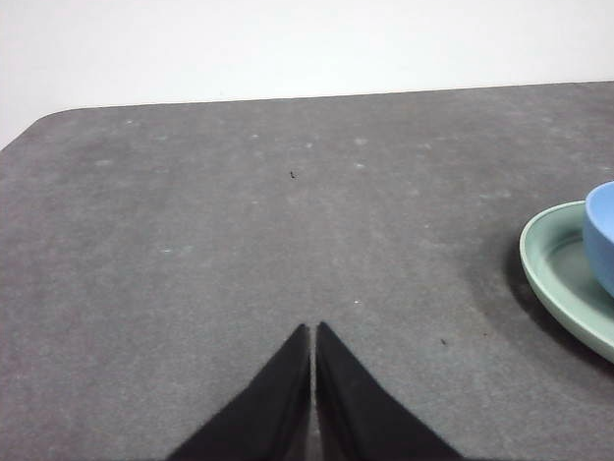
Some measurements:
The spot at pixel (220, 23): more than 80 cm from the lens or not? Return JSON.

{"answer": false}

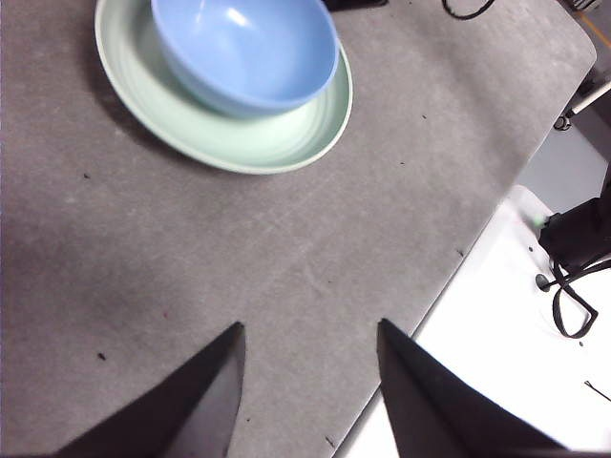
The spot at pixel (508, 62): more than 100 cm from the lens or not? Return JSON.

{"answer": false}

